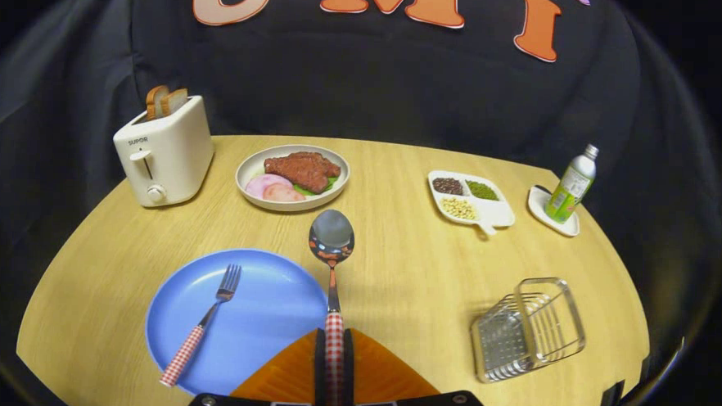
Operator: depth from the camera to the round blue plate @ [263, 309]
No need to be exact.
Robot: In camera coordinates, the round blue plate @ [263, 309] has a depth of 25 centimetres.
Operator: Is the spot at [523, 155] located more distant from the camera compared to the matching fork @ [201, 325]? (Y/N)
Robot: Y
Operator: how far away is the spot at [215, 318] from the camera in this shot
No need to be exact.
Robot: The camera sees the spot at [215, 318] at a depth of 23 centimetres.
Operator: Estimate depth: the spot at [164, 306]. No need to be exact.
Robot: The range from the camera to the spot at [164, 306] is 21 centimetres.
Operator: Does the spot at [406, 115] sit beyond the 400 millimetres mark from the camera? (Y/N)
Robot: Y
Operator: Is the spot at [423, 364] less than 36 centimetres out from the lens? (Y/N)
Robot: Y
